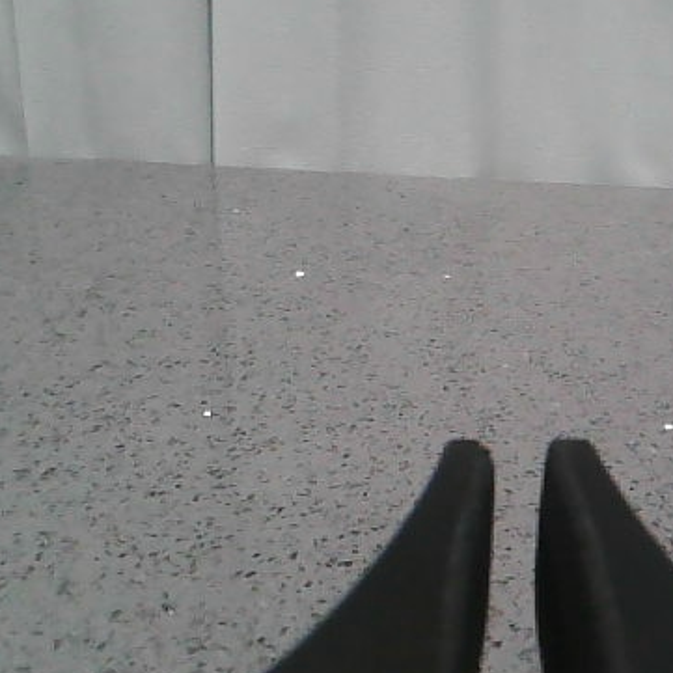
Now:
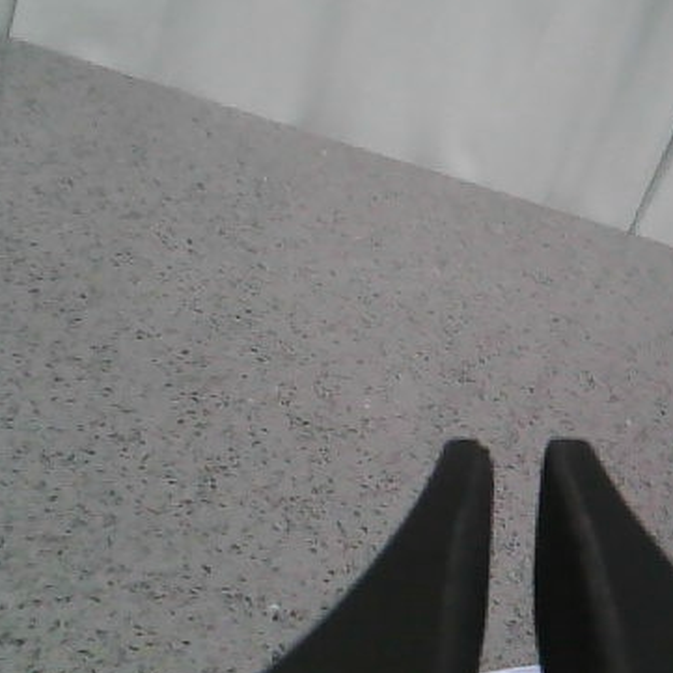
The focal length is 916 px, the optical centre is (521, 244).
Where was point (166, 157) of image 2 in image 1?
[370, 217]
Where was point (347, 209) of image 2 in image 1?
[545, 225]
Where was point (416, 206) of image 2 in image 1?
[610, 212]
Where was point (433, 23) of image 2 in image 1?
[578, 44]
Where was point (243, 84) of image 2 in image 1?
[421, 152]
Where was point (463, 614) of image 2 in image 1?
on the gripper
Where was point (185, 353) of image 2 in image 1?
[430, 344]
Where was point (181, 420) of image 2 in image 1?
[443, 391]
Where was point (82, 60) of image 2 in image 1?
[279, 169]
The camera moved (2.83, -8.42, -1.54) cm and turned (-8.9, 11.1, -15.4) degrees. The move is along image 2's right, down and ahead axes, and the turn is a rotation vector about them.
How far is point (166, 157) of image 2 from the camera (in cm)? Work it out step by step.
In image 1: (370, 217)
Lens distortion: small
Without the rotation = (370, 217) rotated by (8.9, -11.1, 15.4) degrees = (210, 1)
Shift in y = 1 − 157 = -156 px
Pixels from centre = 1 − 244 = -243 px
Depth = (focal length × move down − pixels from centre × move ahead) ÷ shift = (916 × (-8.42) − (-243) × (-1.54)) ÷ (-156) = (-7712.72 − 374.22) ÷ (-156) = -8086.94 ÷ (-156) = 51.8 cm
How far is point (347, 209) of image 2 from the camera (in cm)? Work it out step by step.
In image 1: (545, 225)
Lens distortion: small
Without the rotation = (545, 225) rotated by (8.9, -11.1, 15.4) degrees = (391, 64)
Shift in y = 64 − 209 = -145 px
Pixels from centre = 64 − 244 = -180 px
Depth = (focal length × move down − pixels from centre × move ahead) ÷ shift = (916 × (-8.42) − (-180) × (-1.54)) ÷ (-145) = (-7712.72 − 277.2) ÷ (-145) = -7989.92 ÷ (-145) = 55.1 cm
